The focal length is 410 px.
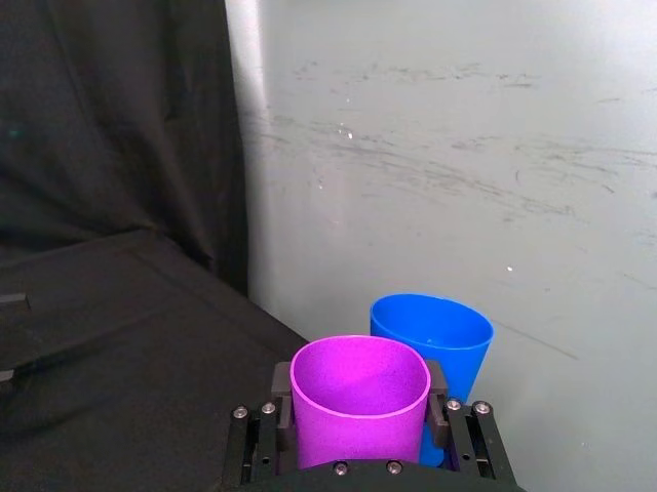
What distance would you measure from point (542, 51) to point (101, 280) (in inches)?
26.45

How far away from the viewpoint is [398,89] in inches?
24.00

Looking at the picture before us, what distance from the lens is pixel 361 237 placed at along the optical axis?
2.524ft

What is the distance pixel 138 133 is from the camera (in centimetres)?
69.3

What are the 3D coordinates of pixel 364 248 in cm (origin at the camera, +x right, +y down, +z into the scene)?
(7.1, 0.4, 77.3)

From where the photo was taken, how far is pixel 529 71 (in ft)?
1.524

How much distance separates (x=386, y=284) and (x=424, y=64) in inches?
14.90

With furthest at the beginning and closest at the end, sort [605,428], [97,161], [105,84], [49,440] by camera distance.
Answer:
[97,161] > [105,84] > [605,428] > [49,440]

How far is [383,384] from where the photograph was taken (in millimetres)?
168

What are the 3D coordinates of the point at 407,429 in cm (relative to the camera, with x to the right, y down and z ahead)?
(2.6, 6.1, 13.3)

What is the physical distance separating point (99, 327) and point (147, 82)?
40.7 centimetres

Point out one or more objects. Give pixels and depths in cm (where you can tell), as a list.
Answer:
- purple cup (358, 401): 17.2 cm
- blue cup (438, 343)

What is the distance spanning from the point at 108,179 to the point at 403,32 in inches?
21.92

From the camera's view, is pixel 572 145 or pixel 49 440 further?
pixel 572 145

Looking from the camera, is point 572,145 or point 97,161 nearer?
point 572,145

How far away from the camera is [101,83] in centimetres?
64.4

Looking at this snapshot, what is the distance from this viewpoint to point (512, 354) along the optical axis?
0.589 meters

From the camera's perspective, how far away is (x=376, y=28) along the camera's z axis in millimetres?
609
